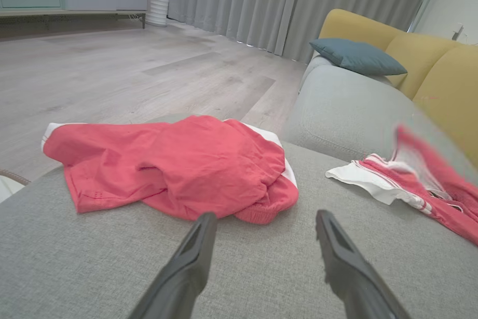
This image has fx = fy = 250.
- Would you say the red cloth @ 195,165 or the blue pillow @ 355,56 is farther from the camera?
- The blue pillow is deeper.
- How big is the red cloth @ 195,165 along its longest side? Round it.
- 0.25 m, roughly.
